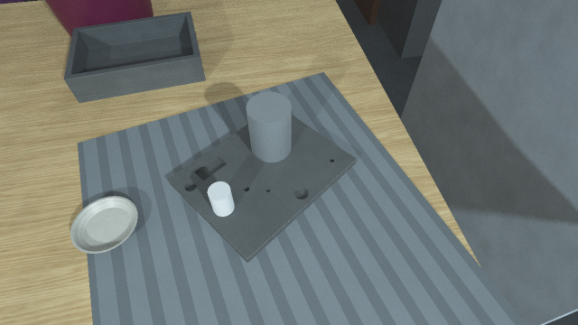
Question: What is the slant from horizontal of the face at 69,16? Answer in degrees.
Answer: 86°

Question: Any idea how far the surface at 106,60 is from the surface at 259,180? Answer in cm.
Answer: 34.1 cm

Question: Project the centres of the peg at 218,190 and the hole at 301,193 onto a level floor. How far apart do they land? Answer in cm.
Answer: 8.6 cm

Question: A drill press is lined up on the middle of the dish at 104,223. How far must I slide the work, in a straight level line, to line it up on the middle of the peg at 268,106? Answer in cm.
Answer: 20.1 cm

